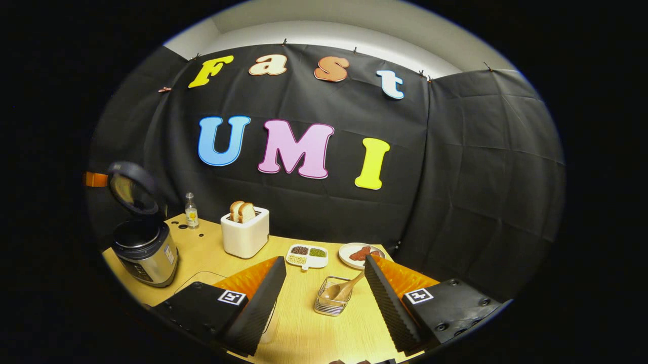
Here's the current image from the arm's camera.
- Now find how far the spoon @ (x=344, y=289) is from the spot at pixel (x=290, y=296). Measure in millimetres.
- 170 mm
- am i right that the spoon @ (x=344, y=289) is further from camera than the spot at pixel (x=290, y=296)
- no
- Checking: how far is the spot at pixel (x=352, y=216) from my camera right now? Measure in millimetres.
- 865 mm
